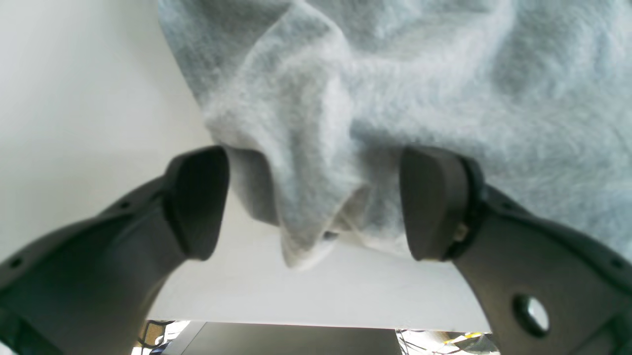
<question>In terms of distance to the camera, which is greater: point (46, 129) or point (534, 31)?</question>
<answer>Point (46, 129).</answer>
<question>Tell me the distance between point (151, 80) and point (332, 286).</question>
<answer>Approx. 16.7 centimetres.</answer>
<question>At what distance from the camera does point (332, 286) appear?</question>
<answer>Approx. 16.6 centimetres.</answer>
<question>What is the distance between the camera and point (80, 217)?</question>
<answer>Approx. 17.3 centimetres.</answer>
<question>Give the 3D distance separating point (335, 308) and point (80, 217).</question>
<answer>Approx. 17.6 centimetres.</answer>
